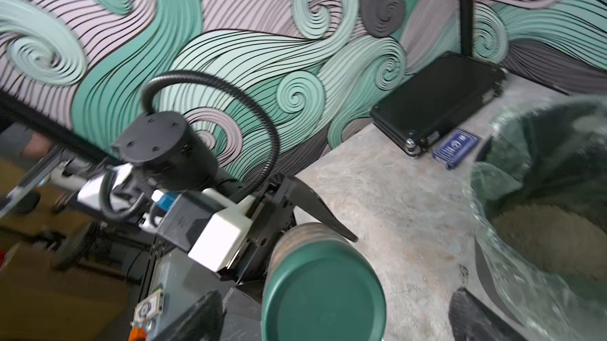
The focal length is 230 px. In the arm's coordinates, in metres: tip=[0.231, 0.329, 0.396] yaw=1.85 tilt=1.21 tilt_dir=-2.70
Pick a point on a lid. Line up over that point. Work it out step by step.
Lid: at (323, 309)
Spot straight below the gripper: (377, 329)
Offset right in the image ~ -0.026 m
Offset up in the image ~ 0.007 m
Image right, in the arm's axes = (cos(yaw), sin(yaw)) = (cos(1.85), sin(1.85)) = (-0.276, 0.961)
Image up, in the arm's axes = (-sin(yaw), cos(yaw)) = (-0.961, -0.276)
Move = offset right * image right + offset up * image up = -0.026 * (-0.276, 0.961) + 0.007 * (-0.961, -0.276) = (0.000, -0.027) m
Goal = tip + move = (0.231, 0.329) + (0.000, -0.027) = (0.231, 0.302) m
Length of the move = sqrt(0.000**2 + (-0.027)**2) = 0.027 m
Lined up before moving (within 0.02 m)? 0.027 >= 0.02, so no
